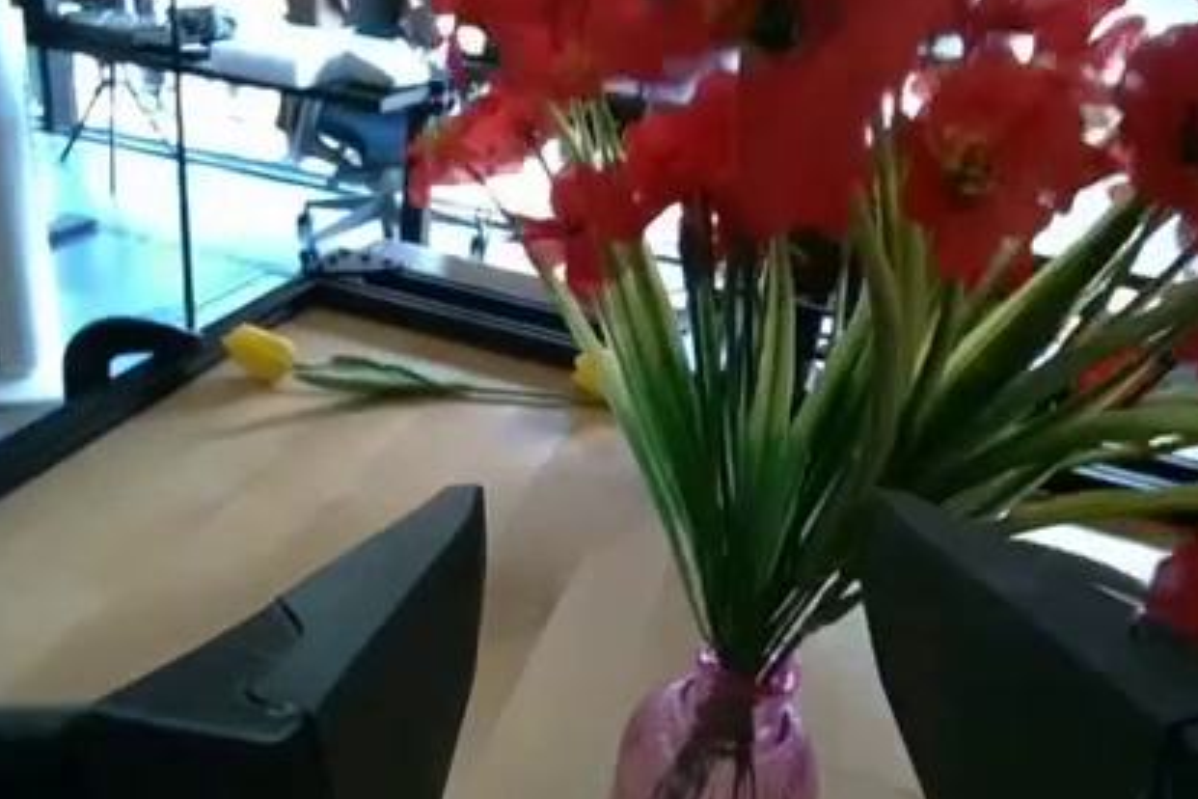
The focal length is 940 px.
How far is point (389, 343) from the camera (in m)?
0.727
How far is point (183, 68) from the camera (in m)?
2.072
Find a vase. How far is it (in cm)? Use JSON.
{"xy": [716, 791], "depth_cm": 26.7}
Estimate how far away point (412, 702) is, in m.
0.078
